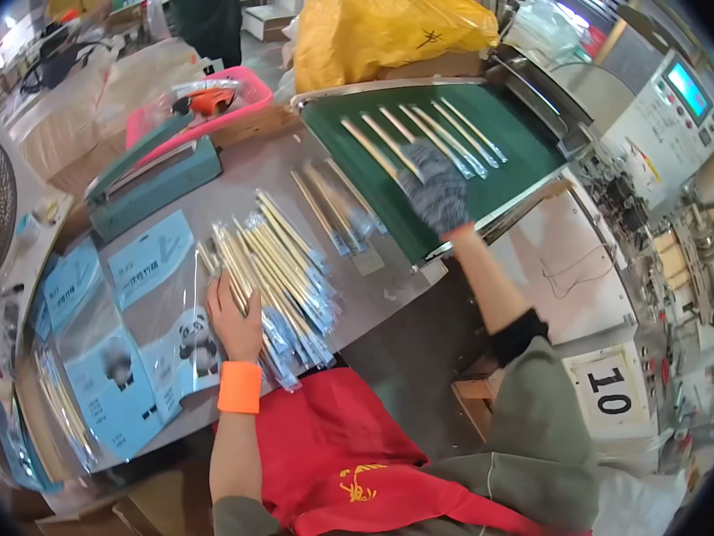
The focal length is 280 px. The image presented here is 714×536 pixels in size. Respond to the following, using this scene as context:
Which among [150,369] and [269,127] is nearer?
[150,369]

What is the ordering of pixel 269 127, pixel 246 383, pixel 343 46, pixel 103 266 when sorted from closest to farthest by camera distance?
pixel 246 383 → pixel 103 266 → pixel 343 46 → pixel 269 127

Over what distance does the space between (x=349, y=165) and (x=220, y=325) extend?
0.33 meters

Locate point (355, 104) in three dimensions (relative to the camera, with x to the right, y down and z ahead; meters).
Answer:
(0.000, -0.329, 0.486)

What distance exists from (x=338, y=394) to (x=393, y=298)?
196 millimetres

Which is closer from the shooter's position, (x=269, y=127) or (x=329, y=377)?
(x=329, y=377)

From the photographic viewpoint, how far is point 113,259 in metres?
0.38

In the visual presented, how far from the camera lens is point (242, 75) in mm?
546

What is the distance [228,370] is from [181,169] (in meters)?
0.37

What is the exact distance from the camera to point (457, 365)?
3.217 ft

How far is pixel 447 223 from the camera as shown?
0.34m

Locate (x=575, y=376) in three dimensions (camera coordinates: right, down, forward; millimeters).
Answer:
(747, 372, 658)

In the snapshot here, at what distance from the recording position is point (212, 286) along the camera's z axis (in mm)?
377

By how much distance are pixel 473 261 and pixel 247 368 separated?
0.33 metres

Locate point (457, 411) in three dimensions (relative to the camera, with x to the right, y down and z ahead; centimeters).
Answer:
(38.3, 54.0, 88.8)

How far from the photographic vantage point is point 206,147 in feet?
1.43

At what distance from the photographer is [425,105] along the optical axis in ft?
1.77

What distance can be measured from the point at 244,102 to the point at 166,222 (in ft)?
1.13

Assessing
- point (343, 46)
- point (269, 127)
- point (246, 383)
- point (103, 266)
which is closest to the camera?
point (246, 383)

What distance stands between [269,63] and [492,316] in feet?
6.75

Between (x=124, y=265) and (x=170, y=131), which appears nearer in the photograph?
(x=170, y=131)

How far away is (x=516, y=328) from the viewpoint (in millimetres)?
968

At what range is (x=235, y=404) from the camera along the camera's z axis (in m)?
0.30
